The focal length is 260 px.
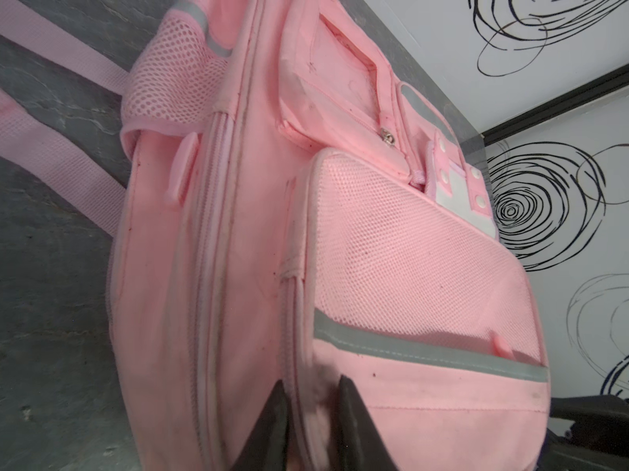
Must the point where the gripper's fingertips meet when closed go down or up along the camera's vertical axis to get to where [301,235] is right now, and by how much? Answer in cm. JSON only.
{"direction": "up", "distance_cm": 5.2}

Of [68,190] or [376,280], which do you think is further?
[68,190]

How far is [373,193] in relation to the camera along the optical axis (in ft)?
0.424

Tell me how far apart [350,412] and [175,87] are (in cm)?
15.9

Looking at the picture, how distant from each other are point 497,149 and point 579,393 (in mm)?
574

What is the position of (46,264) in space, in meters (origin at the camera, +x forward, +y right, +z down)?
(0.136, -0.138, 0.014)

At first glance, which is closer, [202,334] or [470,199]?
[202,334]

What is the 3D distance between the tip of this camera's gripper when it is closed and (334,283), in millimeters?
38

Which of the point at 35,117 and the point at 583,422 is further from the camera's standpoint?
the point at 583,422

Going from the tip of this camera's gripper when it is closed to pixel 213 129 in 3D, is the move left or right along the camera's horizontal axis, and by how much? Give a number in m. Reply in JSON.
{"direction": "left", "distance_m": 0.044}

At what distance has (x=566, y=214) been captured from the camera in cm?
60.3

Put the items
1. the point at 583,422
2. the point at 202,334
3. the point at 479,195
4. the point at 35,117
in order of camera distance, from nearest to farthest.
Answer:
1. the point at 202,334
2. the point at 35,117
3. the point at 583,422
4. the point at 479,195

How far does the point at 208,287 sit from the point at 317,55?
175 millimetres

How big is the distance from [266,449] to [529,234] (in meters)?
0.801

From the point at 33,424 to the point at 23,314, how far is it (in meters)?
0.048

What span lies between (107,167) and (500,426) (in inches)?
10.68

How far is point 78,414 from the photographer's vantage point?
0.430 ft

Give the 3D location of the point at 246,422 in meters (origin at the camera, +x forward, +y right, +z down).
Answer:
(0.085, -0.022, 0.057)

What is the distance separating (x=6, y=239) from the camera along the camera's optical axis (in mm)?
129

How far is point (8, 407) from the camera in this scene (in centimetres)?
11.8

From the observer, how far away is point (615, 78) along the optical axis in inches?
22.58

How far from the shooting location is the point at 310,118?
13.5 cm

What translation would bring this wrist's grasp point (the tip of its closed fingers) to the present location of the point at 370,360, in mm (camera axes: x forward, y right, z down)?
(12, 23, -5)

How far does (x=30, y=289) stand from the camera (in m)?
0.130

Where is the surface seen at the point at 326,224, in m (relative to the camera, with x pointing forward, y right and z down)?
(0.107, 0.005, -0.004)

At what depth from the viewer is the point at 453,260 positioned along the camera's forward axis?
6.52 inches

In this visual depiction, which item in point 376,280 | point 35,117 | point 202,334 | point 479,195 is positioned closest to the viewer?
point 202,334
